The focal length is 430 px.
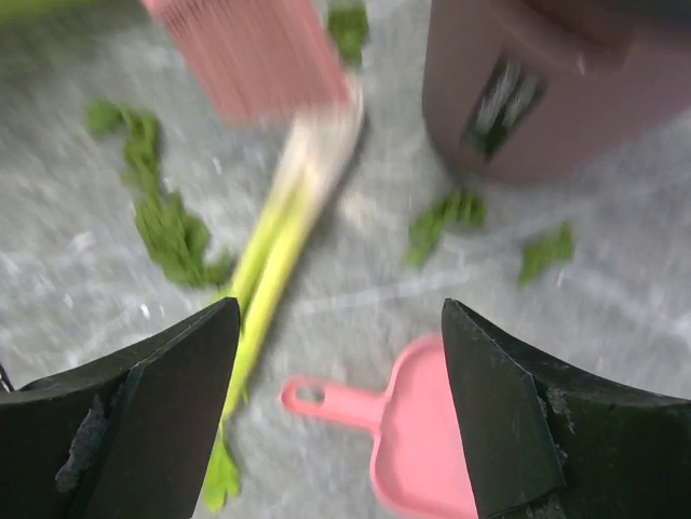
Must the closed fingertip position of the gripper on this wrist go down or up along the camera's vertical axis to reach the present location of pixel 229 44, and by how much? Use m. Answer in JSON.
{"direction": "up", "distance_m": 0.113}

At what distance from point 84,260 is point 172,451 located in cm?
34.6

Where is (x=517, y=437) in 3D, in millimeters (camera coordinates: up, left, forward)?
(-34, -31, 79)

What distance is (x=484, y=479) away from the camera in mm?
100

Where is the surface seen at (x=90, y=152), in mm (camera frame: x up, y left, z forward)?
(96, 243, 387)

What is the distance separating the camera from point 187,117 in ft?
1.267

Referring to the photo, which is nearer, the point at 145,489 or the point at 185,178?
the point at 145,489

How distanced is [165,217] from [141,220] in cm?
2.2

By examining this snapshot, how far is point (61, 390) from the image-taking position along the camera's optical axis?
7.0 centimetres

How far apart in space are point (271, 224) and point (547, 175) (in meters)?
0.219

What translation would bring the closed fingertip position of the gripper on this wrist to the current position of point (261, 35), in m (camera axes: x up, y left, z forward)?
(0.107, 0.031, 0.019)

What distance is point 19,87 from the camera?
398 mm

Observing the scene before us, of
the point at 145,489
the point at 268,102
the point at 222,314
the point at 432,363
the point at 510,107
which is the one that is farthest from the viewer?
the point at 432,363

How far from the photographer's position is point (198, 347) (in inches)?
4.40

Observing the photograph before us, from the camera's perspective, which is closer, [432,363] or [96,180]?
[432,363]

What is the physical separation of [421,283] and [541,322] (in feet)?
0.342

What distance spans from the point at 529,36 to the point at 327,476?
0.335 metres

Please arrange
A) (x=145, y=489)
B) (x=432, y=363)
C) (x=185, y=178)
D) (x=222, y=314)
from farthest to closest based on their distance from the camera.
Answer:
(x=185, y=178)
(x=432, y=363)
(x=222, y=314)
(x=145, y=489)

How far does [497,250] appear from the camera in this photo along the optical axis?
360mm

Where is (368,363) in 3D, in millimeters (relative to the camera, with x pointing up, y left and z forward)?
(-89, -13, 355)

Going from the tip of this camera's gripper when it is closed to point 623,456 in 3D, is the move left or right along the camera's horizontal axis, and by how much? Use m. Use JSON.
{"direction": "right", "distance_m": 0.039}

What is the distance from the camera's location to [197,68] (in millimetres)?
222

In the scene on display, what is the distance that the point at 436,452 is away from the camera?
343mm

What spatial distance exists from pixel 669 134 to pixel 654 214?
0.072m

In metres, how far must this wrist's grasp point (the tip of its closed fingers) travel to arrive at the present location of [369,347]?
0.216

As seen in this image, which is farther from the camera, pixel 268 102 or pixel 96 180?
pixel 96 180

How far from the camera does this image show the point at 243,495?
13.71 inches
